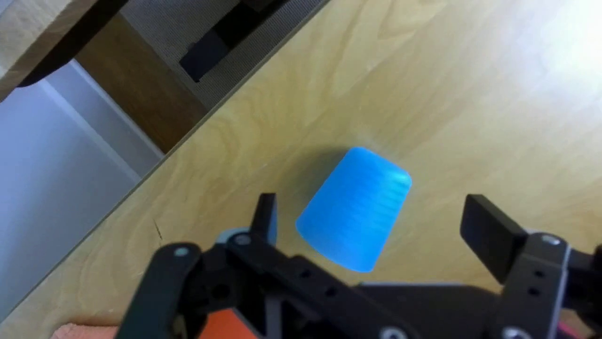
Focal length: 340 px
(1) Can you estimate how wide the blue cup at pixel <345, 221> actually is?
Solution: about 6.4 centimetres
